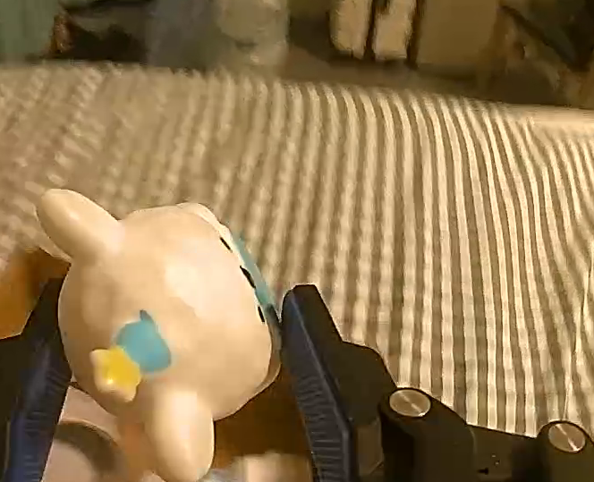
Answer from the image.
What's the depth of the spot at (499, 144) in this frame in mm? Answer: 576
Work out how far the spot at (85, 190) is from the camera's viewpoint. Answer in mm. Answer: 478
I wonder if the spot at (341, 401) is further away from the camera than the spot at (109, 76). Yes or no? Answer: No
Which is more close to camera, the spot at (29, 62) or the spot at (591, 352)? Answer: spot at (591, 352)
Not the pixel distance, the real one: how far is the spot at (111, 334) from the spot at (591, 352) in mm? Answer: 461
